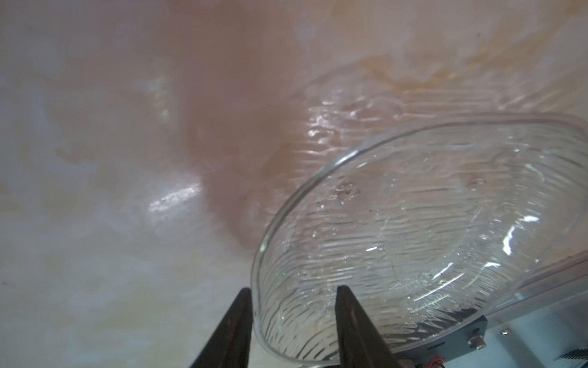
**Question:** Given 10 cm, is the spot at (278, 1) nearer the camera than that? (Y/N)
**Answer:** Y

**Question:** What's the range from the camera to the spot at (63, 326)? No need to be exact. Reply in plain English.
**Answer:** Around 11 cm.

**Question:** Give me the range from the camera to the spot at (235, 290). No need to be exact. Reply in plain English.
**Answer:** It's 12 cm away.

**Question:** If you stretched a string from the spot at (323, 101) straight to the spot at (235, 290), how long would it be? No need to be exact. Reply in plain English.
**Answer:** ~10 cm

